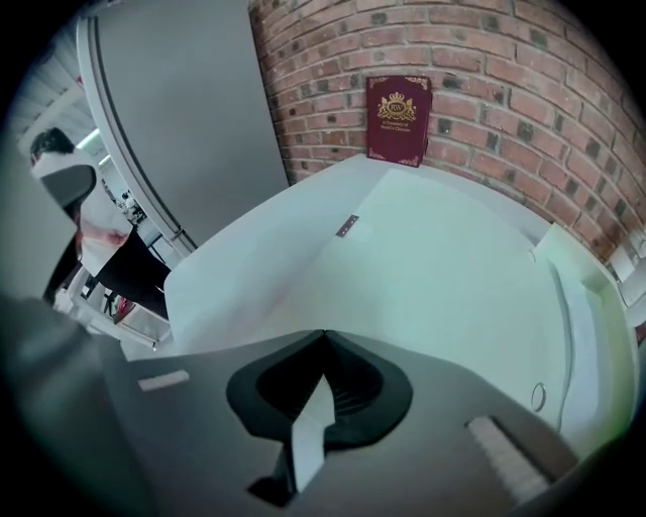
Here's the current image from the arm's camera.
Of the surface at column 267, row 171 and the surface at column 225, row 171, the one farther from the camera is the surface at column 267, row 171.
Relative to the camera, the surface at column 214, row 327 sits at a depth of 12.7 centimetres.
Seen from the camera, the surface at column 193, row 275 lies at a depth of 17.6 centimetres.
